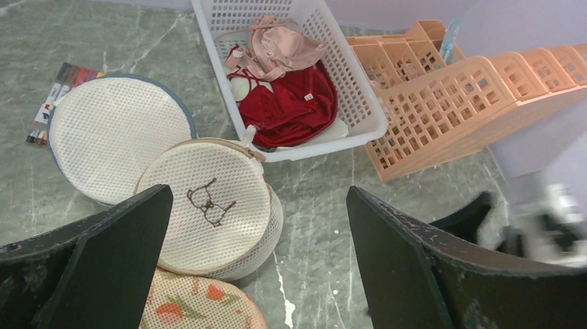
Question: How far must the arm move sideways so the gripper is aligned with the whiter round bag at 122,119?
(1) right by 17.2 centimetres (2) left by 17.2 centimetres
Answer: (2)

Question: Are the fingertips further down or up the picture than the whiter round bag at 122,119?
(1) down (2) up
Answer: (1)

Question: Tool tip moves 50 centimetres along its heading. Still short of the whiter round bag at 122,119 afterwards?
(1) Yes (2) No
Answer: (2)

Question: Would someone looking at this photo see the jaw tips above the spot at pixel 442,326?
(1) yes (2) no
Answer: (1)

